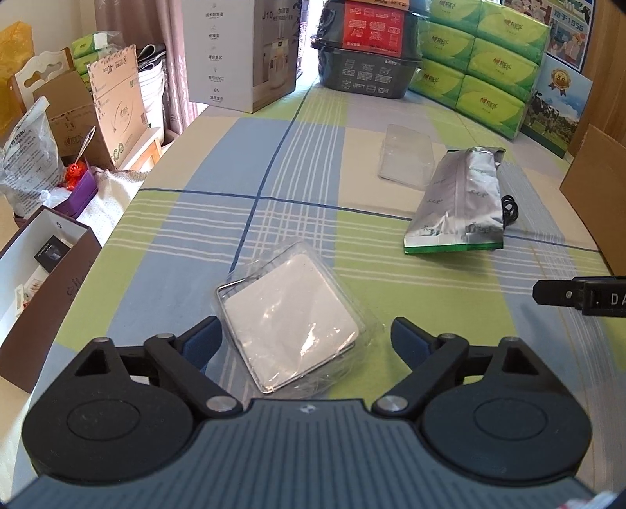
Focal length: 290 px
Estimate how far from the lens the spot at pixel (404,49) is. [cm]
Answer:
Roughly 39.6 cm.
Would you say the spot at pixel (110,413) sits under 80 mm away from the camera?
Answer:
Yes.
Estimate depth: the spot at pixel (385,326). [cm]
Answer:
Close to 18.0 cm.
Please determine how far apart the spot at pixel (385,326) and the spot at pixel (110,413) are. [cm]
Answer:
16.4 cm
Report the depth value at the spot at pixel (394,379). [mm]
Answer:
It's roughly 155 mm from the lens.
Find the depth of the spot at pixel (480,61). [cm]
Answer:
It's roughly 38.3 cm from the lens.
